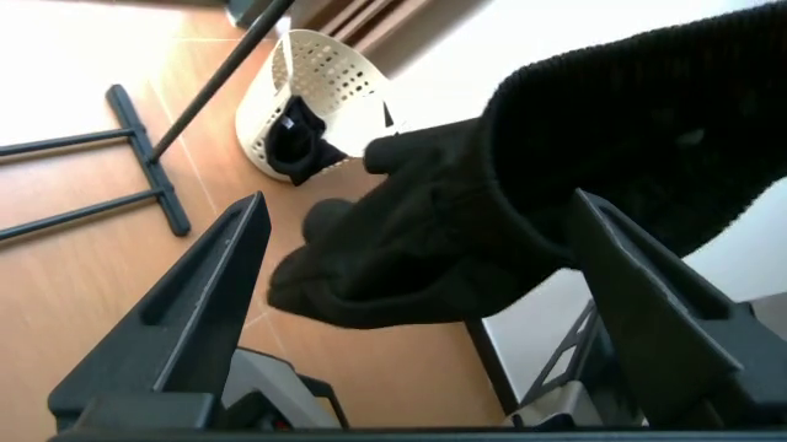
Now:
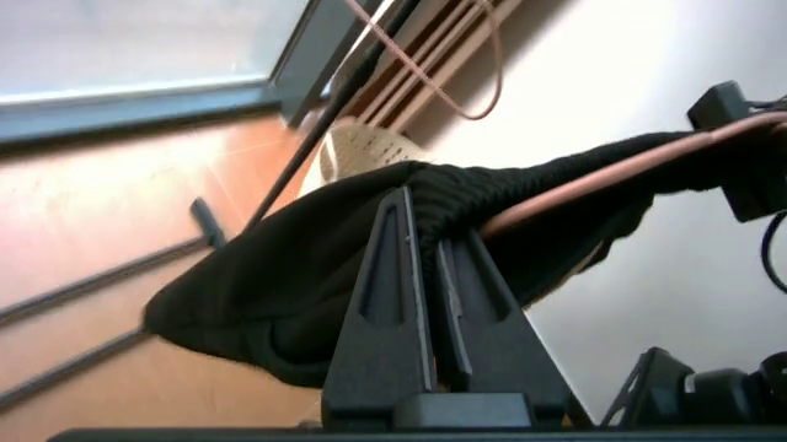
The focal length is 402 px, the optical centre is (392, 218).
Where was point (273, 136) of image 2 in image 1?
[218, 33]
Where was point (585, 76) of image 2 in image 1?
[564, 27]
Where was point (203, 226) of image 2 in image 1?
[121, 119]
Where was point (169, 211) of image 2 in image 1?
[77, 93]
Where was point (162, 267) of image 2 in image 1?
[65, 157]
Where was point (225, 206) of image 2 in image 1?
[151, 100]
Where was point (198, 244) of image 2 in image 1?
[113, 139]
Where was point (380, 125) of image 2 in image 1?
[344, 42]
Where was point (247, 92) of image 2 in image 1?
out of view
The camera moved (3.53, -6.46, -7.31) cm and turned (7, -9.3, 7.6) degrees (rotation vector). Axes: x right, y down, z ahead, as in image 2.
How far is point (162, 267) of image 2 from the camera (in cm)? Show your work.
Match in image 1: (65, 157)
Lens distortion: small
Corrected for the turn = (65, 157) rotated by (-7, 9.3, -7.6) degrees = (161, 245)
Disparity in y = 245 - 267 = -22 px
Pixels from centre = 245 - 218 = 27 px
Depth = (focal length · move down - pixels from centre · move ahead) / disparity = (402 · (-6.46) - 27 · (-7.31)) / (-22) = (-2596.92 - (-197.37)) / (-22) = -2399.55 / (-22) = 109.1 cm
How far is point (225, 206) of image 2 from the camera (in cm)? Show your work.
Match in image 1: (151, 100)
Lens distortion: small
Corrected for the turn = (151, 100) rotated by (-7, 9.3, -7.6) degrees = (228, 184)
Disparity in y = 184 - 206 = -22 px
Pixels from centre = 184 - 218 = -34 px
Depth = (focal length · move down - pixels from centre · move ahead) / disparity = (402 · (-6.46) - (-34) · (-7.31)) / (-22) = (-2596.92 - 248.54) / (-22) = -2845.46 / (-22) = 129.3 cm
